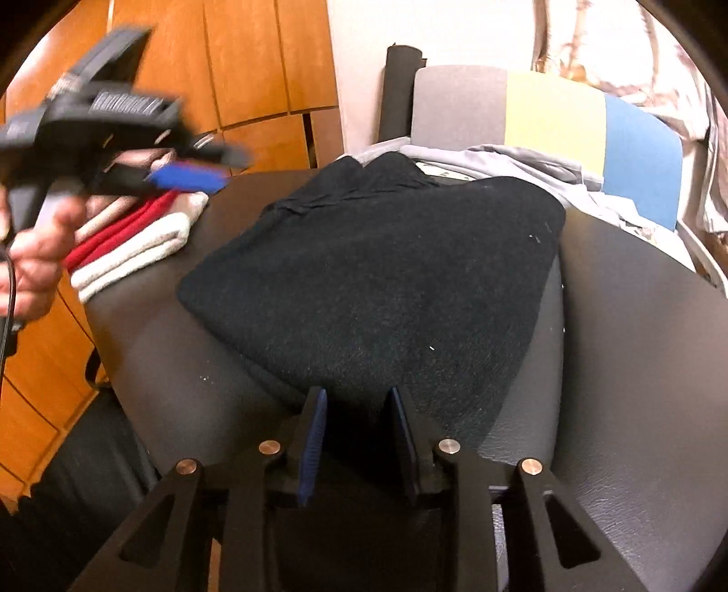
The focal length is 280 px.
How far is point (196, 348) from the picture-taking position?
0.186 metres

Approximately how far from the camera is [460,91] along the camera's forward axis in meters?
0.715

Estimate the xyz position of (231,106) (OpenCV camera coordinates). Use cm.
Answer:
(-46.9, -77.9, 74.5)

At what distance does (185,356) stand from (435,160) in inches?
33.60

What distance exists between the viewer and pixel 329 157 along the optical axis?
4.123 ft

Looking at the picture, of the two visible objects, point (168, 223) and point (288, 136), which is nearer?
point (168, 223)

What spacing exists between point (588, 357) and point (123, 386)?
1.134ft

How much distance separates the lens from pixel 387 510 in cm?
9.8

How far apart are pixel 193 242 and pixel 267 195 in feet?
0.577

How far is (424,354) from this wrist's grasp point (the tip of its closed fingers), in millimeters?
36

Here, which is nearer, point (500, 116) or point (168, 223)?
point (168, 223)

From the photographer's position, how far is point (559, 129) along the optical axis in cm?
58.2

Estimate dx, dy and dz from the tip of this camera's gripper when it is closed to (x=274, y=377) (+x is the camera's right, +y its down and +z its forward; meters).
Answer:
(-0.045, -0.004, 0.012)

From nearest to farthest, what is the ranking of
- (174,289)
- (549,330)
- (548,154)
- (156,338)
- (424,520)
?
1. (424,520)
2. (549,330)
3. (156,338)
4. (174,289)
5. (548,154)

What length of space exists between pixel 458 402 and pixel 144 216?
412mm

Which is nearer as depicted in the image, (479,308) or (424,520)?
(424,520)

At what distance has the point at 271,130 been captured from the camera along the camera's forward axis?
92.6 cm

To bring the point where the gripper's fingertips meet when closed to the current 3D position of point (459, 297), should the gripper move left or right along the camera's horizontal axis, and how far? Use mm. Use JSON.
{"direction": "right", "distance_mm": 51}

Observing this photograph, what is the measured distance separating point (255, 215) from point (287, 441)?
0.381 metres

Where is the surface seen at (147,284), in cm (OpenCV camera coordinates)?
(-26.5, -4.0, 27.9)

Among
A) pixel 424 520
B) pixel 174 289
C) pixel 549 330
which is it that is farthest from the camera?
pixel 174 289

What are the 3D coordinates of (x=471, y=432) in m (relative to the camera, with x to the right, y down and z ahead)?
(0.051, 0.052, 0.111)

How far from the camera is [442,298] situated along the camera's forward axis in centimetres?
13.7

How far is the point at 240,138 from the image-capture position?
0.843m

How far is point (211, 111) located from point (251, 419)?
41.87 inches

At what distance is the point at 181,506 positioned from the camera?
44mm

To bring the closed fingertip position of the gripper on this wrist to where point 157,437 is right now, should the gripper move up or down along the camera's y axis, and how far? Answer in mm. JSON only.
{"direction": "down", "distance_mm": 39}
